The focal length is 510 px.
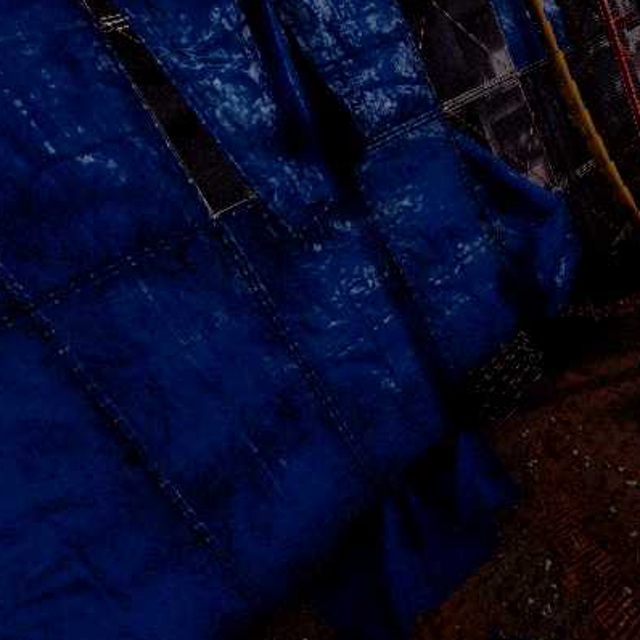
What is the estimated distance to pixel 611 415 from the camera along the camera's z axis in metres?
11.1

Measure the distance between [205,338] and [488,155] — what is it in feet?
33.7

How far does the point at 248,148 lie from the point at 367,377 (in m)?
5.91

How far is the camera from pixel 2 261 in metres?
9.85

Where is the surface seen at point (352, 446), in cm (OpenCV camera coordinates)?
(86, 324, 1270)

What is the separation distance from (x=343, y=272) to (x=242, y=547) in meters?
6.97

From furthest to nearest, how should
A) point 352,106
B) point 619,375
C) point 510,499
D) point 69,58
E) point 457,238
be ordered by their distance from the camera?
point 457,238 > point 352,106 > point 619,375 > point 69,58 > point 510,499

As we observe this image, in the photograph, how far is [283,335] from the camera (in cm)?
1222

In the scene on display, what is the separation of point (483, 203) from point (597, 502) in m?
10.0

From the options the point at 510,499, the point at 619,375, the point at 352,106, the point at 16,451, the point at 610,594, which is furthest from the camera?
the point at 352,106

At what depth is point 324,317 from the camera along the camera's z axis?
42.0 ft

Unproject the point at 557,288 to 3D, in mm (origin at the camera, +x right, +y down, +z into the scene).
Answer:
(8195, -1028, 17235)

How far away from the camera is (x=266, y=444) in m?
11.6

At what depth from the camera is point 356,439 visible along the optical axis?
1277 cm

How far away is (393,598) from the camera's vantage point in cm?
903

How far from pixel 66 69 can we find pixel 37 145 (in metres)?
1.59

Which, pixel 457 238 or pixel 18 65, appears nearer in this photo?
pixel 18 65

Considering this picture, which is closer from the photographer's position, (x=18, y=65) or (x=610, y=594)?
(x=610, y=594)

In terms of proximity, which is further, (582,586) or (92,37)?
(92,37)

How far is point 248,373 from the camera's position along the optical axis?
11671 mm

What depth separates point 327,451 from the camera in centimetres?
1233

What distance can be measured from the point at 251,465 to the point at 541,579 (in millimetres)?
6413

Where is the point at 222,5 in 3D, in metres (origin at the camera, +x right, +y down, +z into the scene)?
(-1.95, -6.51, 12.30)
